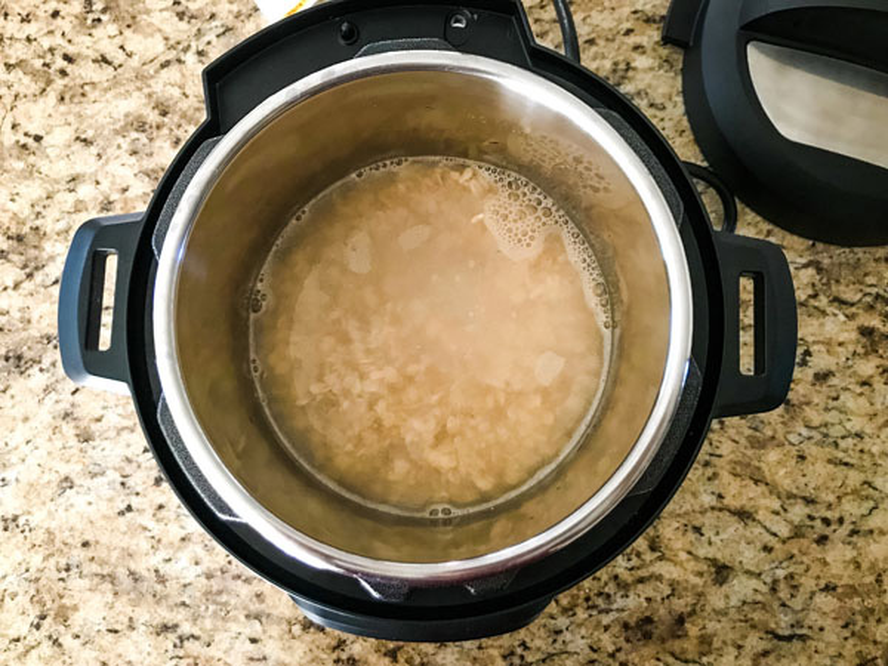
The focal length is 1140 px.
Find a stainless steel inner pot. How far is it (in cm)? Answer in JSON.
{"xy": [323, 157], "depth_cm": 59.5}
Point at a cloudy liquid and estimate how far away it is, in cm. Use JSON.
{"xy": [431, 335], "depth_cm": 61.2}
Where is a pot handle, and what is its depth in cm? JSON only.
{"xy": [765, 326], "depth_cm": 54.6}
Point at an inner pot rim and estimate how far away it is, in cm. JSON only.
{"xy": [495, 557], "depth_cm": 49.7}
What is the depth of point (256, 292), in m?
0.619
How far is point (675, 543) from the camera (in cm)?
61.7
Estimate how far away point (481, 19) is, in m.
0.545
